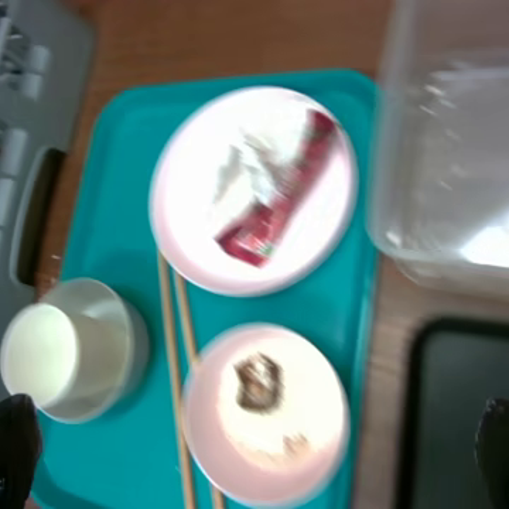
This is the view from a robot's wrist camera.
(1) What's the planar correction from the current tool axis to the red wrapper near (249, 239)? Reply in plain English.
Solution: In the gripper frame, pointing the fingers straight at the red wrapper near (249, 239) calls for a shift of 0.8 cm to the left and 7.8 cm down.
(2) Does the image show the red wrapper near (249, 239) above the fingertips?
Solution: Yes.
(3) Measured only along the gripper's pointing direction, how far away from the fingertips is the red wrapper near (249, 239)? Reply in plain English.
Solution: The fingertips would come level with the red wrapper near (249, 239) after a forward move of 28.2 cm.
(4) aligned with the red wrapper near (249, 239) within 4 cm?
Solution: no
